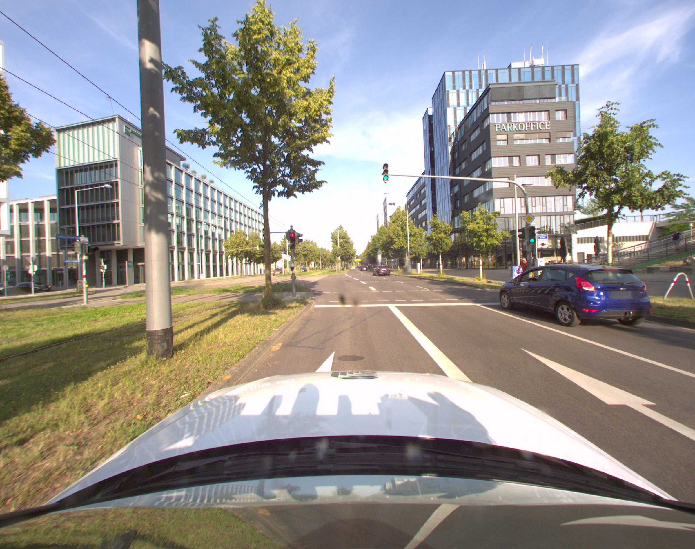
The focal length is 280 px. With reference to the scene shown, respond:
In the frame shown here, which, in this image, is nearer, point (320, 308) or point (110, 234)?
point (320, 308)

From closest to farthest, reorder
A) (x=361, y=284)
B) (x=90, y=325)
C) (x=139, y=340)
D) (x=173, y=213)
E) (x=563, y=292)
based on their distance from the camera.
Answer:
(x=139, y=340)
(x=563, y=292)
(x=90, y=325)
(x=361, y=284)
(x=173, y=213)

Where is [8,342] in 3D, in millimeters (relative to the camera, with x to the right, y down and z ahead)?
(-7243, 1419, 6126)

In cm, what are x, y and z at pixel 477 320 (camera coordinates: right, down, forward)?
(339, 118, 733)

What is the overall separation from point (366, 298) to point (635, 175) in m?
10.2

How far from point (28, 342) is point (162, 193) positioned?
532 centimetres

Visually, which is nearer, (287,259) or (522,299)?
(522,299)

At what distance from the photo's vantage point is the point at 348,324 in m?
7.25

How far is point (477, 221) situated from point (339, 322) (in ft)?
49.6

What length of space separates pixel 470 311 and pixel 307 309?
5.23 metres

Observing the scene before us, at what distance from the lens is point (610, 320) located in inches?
225

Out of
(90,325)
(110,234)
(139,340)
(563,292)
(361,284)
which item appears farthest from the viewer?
(110,234)

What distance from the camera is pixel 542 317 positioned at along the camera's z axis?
771 cm

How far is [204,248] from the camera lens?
7096 centimetres

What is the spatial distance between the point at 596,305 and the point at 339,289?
42.9 feet

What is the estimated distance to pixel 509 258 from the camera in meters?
56.8

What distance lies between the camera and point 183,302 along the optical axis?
13.0 m

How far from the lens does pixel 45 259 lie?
188 ft

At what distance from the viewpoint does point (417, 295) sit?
13521 mm

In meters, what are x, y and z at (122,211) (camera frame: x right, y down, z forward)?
(-37.72, -10.51, 47.06)

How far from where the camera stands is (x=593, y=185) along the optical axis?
9717 millimetres

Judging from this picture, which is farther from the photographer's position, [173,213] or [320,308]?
[173,213]

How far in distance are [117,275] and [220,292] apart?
5345cm
